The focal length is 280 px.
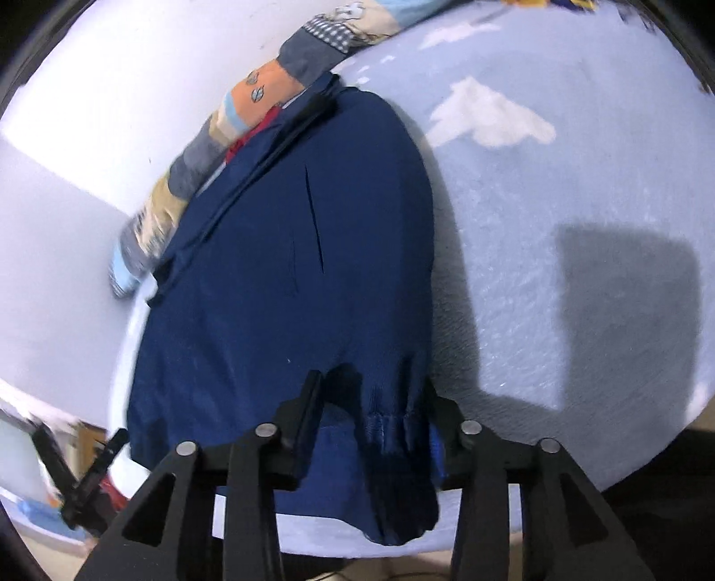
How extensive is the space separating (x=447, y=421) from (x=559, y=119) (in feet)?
0.543

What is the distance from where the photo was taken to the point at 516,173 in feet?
0.351

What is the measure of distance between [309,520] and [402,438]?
9.3 cm

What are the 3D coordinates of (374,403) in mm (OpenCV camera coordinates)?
(5, 37, 97)

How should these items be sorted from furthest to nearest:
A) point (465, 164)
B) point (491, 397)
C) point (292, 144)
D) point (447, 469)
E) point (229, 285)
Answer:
point (292, 144) → point (229, 285) → point (465, 164) → point (491, 397) → point (447, 469)

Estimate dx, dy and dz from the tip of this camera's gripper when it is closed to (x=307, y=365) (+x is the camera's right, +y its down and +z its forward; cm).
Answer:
(-2.8, -0.6, 0.4)

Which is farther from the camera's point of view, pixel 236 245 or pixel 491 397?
pixel 236 245

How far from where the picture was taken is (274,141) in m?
0.260

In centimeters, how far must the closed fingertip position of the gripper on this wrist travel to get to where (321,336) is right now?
3.1

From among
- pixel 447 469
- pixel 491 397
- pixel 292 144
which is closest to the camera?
pixel 447 469

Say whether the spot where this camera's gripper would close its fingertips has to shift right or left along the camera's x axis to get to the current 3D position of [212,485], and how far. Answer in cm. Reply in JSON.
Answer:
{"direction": "left", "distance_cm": 4.6}

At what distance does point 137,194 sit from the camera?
0.926m

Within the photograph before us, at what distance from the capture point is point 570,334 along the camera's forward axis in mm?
77

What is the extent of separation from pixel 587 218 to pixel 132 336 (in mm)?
953

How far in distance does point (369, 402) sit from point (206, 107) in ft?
4.046

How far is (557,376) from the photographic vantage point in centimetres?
7.6

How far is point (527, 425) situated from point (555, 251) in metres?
0.068

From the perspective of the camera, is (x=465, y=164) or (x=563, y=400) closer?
(x=563, y=400)

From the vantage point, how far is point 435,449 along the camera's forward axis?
2.85 inches

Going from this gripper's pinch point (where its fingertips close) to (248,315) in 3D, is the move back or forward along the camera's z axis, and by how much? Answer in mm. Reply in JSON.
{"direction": "forward", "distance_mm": 53}

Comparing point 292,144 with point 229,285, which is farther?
point 292,144

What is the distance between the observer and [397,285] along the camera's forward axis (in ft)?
0.376

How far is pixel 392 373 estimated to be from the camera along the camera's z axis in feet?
0.325

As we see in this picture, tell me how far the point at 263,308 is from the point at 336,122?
0.182 metres

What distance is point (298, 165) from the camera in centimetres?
22.1

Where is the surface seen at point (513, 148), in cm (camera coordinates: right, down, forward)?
(8.0, -8.3, 11.1)

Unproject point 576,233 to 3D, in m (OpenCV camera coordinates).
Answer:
(0.087, -0.029, 0.083)
